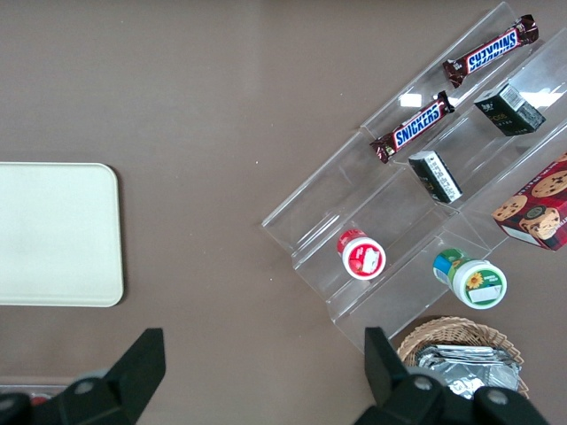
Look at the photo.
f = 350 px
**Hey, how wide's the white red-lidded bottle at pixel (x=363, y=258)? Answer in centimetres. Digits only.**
4.7

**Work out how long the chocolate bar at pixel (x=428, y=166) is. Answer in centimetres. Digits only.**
7.6

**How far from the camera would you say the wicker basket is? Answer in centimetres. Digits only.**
61.2

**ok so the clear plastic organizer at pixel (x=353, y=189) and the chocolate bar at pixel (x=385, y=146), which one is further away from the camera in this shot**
clear plastic organizer

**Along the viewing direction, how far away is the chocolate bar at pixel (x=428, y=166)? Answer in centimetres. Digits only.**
43.1

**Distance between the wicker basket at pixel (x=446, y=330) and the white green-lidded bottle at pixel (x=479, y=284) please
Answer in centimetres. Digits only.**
27.5

